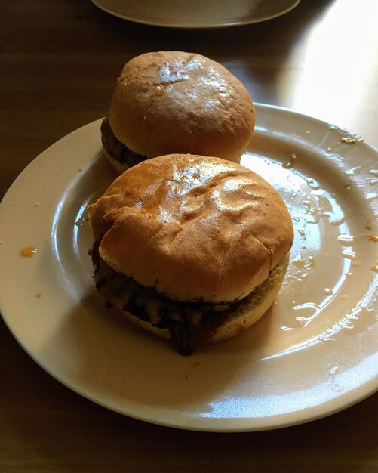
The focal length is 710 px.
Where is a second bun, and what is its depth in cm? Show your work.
Location: (176, 110)
Endpoints: (105, 119), (253, 104)
Size in the image = sqrt((253 - 105)^2 + (119 - 104)^2) = 149 px
Real size ≈ 9.6 cm
Distance = focal length * real size / size in the image = 710 * 9.6 / 149 = 45.7 cm
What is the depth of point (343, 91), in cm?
62.2
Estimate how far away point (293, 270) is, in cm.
43.4
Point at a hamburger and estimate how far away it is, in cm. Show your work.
Location: (191, 248)
Endpoints: (93, 231), (287, 263)
Size in the image = sqrt((287 - 93)^2 + (263 - 231)^2) = 197 px
Real size ≈ 10.2 cm
Distance = focal length * real size / size in the image = 710 * 10.2 / 197 = 36.8 cm
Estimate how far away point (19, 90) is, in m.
0.609
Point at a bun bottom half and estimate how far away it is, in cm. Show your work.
Location: (240, 313)
Endpoints: (155, 335), (281, 285)
Size in the image = sqrt((281 - 155)^2 + (335 - 285)^2) = 136 px
Real size ≈ 7.2 cm
Distance = focal length * real size / size in the image = 710 * 7.2 / 136 = 37.6 cm
